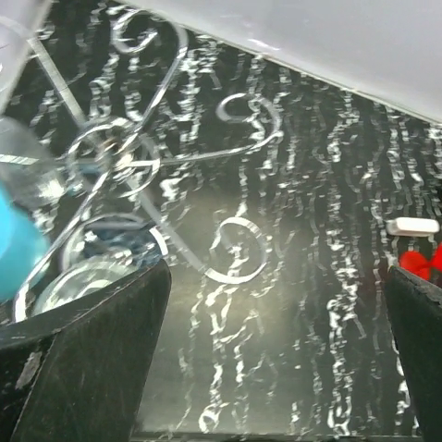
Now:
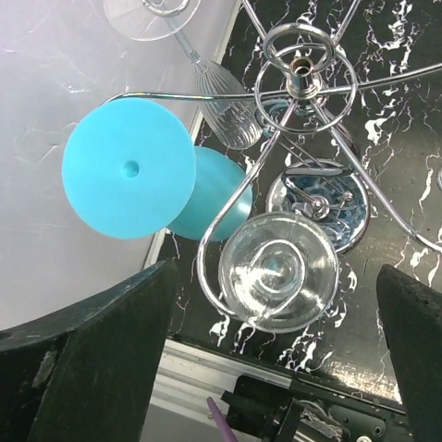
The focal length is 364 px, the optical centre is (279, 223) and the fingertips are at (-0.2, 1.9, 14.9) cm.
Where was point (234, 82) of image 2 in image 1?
[27, 136]
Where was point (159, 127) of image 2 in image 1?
out of view
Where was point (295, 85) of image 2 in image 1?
[105, 159]
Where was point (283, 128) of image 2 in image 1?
[94, 192]
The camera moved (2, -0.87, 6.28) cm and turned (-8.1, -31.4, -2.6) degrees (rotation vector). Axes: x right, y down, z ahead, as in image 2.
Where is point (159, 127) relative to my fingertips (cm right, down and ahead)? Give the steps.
Same point in image 1: out of view, so can't triangulate
Estimated depth ~ 19.2 cm
Right of the camera = (x - centre x) * depth / focal length = (159 - 279) * 19.2 / 364 = -6.3 cm
Down from the camera = (y - centre y) * depth / focal length = (127 - 223) * 19.2 / 364 = -5.1 cm
Offset = (right, down, depth) - fingertips = (-6.3, -5.1, 19.2) - (-0.2, 1.9, 14.9) = (-6.1, -7.0, 4.3) cm
Would closing now pinch that exact spot? no
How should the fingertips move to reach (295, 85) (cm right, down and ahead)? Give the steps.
Same point in image 1: (105, 159)
Lens distortion: small, but the point shifts too little to triangulate reliably
Estimated depth ~ 18.8 cm
Right of the camera = (x - centre x) * depth / focal length = (295 - 279) * 18.8 / 364 = 0.8 cm
Down from the camera = (y - centre y) * depth / focal length = (85 - 223) * 18.8 / 364 = -7.1 cm
Offset = (right, down, depth) - fingertips = (0.8, -7.1, 18.8) - (-0.2, 1.9, 14.9) = (1.0, -9.0, 3.9) cm
Would closing now pinch that exact spot? no
